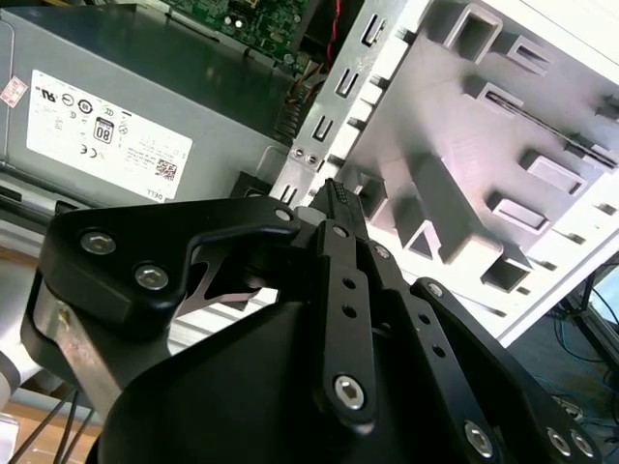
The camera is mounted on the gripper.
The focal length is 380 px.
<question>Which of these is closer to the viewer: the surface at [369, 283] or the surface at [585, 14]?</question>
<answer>the surface at [369, 283]</answer>
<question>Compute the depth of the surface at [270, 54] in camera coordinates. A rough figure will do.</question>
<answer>30 cm</answer>
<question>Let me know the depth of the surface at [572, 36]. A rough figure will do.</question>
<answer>30 cm</answer>
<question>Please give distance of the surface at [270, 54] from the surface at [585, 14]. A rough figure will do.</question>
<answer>24 cm</answer>
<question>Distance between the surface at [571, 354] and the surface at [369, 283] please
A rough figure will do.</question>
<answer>193 cm</answer>
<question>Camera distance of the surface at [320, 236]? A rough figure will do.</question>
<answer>12 cm</answer>
